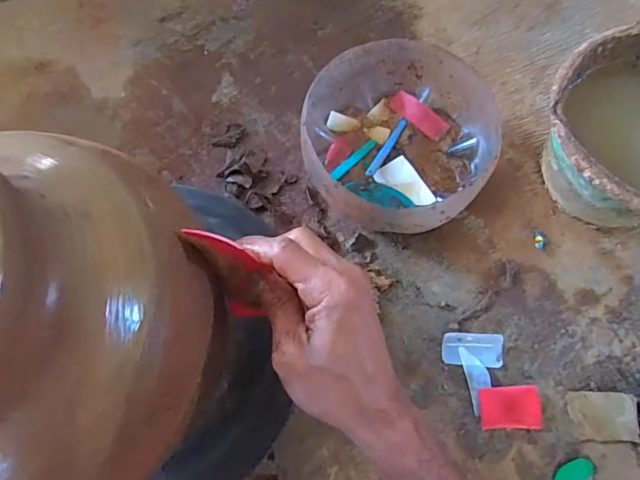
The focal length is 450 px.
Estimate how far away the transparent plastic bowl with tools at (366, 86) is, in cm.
60.4
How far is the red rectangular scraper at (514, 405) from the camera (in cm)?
53.8
